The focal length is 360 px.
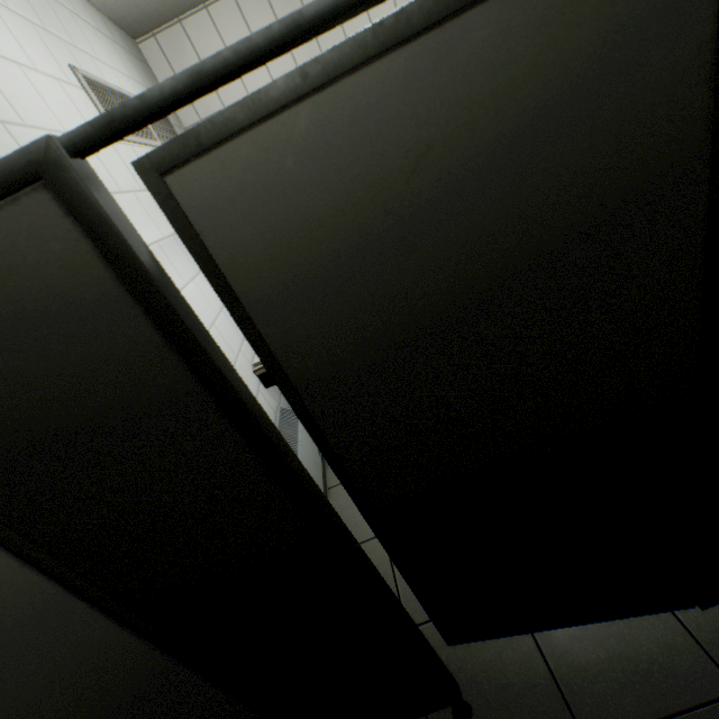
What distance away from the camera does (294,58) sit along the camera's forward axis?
3.25m

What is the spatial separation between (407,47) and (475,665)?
6.37 feet

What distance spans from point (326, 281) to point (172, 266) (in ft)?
5.19

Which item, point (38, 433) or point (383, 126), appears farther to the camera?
point (38, 433)

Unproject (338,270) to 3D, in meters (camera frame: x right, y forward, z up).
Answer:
(-0.04, 0.64, 0.16)

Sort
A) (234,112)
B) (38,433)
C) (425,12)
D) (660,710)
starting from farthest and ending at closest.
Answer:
1. (660,710)
2. (38,433)
3. (234,112)
4. (425,12)

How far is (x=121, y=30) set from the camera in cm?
280

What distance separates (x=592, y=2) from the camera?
0.46m

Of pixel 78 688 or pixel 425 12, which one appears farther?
pixel 78 688

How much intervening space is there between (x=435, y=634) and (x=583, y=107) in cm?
189

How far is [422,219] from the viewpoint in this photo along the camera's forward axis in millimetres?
594

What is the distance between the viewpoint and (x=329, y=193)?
578 mm

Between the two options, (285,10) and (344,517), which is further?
(285,10)

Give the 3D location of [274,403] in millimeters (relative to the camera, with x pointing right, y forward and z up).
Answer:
(-582, 2467, -304)

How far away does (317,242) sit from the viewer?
617 millimetres

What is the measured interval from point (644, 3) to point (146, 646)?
4.62 ft

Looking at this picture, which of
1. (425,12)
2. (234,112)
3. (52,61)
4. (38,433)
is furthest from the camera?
(52,61)

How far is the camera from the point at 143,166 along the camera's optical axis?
1.84ft

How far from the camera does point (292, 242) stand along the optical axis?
0.62 metres

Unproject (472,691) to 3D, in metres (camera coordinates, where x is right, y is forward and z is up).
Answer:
(0.43, 1.38, -1.27)

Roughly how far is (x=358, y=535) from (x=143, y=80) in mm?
3666

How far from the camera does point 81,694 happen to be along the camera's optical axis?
2.11 feet

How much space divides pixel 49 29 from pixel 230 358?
70.5 inches
